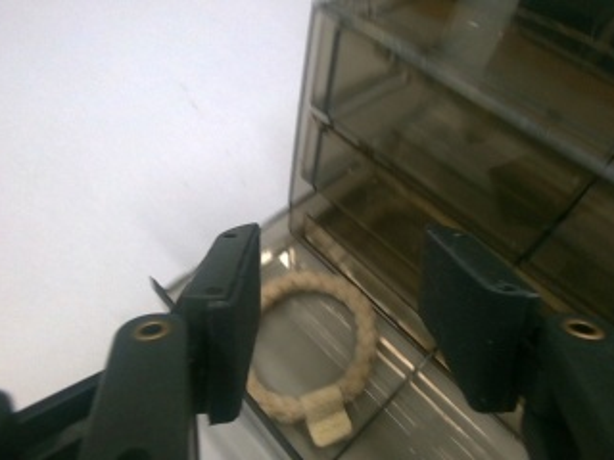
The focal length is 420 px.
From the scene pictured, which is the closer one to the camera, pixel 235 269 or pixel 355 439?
pixel 235 269

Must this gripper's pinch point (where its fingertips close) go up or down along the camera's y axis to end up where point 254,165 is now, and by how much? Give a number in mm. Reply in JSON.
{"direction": "up", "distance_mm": 40}

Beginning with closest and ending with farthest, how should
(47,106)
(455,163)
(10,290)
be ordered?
(455,163)
(10,290)
(47,106)

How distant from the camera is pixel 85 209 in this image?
18.7 centimetres

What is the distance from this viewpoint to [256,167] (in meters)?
0.21

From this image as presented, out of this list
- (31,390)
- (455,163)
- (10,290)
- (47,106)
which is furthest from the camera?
(47,106)

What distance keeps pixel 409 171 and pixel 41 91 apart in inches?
8.81

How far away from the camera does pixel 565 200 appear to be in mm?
92

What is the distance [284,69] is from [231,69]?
0.114ft

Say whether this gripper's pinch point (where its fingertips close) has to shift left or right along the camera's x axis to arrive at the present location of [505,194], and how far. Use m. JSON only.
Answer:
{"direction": "right", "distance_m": 0.042}

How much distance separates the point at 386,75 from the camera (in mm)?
110

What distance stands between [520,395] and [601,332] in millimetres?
17

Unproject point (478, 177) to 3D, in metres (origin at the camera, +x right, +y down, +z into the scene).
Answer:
(0.043, -0.013, 0.105)

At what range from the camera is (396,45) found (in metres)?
0.10

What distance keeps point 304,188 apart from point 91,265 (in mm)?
94

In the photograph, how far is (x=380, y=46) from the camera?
10.7cm

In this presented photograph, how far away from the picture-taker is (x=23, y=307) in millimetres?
156

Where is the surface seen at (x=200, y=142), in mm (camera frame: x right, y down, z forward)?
(-57, -47, 222)

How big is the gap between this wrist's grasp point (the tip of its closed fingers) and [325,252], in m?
0.07

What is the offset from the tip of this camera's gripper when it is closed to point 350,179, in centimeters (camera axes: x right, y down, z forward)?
(0.8, -2.4, 3.0)

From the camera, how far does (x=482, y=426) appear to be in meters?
0.15

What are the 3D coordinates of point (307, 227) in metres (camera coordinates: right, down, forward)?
(0.000, -0.001, 0.180)

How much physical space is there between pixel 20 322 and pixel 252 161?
124mm

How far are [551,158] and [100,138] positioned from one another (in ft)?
0.68

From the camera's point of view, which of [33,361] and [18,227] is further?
[18,227]

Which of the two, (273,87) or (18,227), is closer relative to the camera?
(18,227)

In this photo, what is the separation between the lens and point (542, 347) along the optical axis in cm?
6.6
